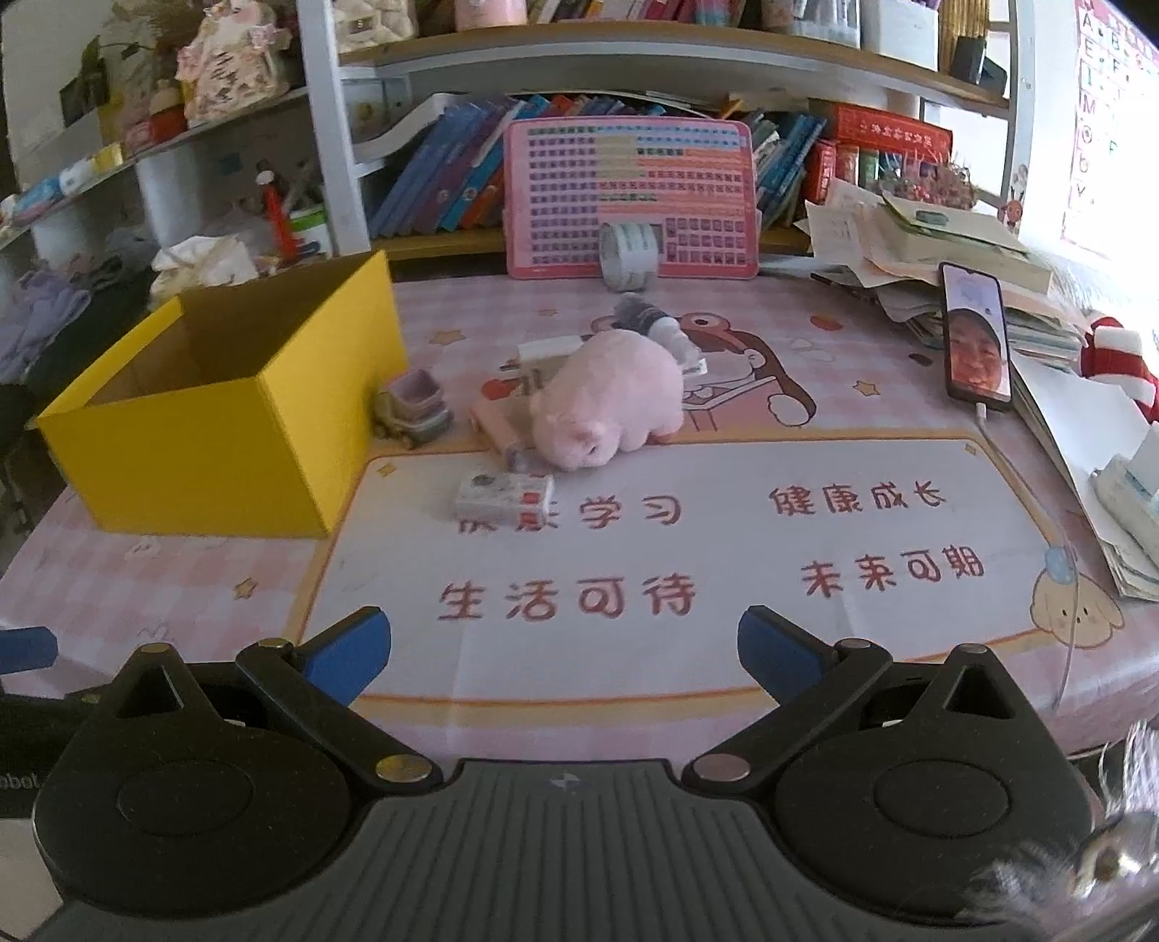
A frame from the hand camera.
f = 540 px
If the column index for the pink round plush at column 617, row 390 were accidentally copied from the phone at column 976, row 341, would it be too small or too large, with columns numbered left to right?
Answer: too large
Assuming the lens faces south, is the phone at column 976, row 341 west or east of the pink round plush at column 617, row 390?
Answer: west
